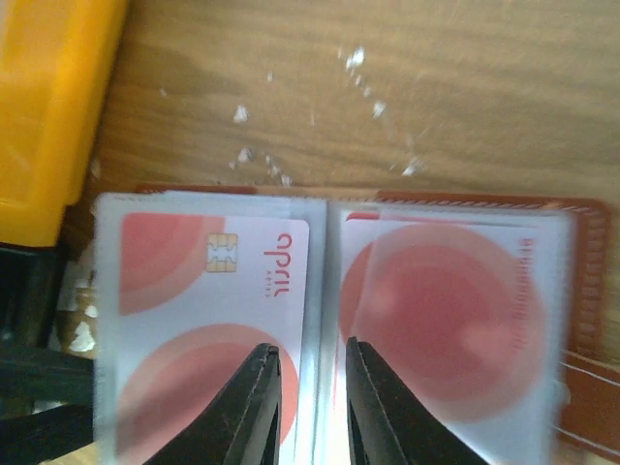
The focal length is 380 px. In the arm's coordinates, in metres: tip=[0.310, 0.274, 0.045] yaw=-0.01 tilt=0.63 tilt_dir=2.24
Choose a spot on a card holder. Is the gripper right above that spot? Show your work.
Card holder: at (590, 292)
Where the gripper would land: (343, 343)
Offset right in the picture ≈ 0.064 m
Offset up in the picture ≈ 0.017 m
Picture right, in the arm's axes = (cos(yaw), sin(yaw)) = (cos(-0.01), sin(-0.01)) = (1.000, -0.010)
Picture up, in the arm's axes = (-sin(yaw), cos(yaw)) = (0.010, 1.000)
Move = offset right * picture right + offset up * picture up = 0.064 * (1.000, -0.010) + 0.017 * (0.010, 1.000) = (0.064, 0.016) m
Target = tip + move = (0.310, 0.274) + (0.064, 0.016) = (0.374, 0.290) m
Distance to move = sqrt(0.064^2 + 0.016^2) = 0.066 m
Lined up (within 0.02 m)? 0.066 >= 0.02, so no
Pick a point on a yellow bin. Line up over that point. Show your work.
Yellow bin: at (48, 108)
Where the gripper would land: (343, 343)
Offset right in the picture ≈ -0.095 m
Offset up in the picture ≈ 0.078 m
Picture right, in the arm's axes = (cos(yaw), sin(yaw)) = (cos(-0.01), sin(-0.01)) = (1.000, -0.010)
Picture up, in the arm's axes = (-sin(yaw), cos(yaw)) = (0.010, 1.000)
Move = offset right * picture right + offset up * picture up = -0.095 * (1.000, -0.010) + 0.078 * (0.010, 1.000) = (-0.094, 0.079) m
Target = tip + move = (0.310, 0.274) + (-0.094, 0.079) = (0.216, 0.353) m
Distance to move = sqrt((-0.094)^2 + 0.079^2) = 0.123 m
Lined up before the move (within 0.02 m)? 0.123 >= 0.02, so no
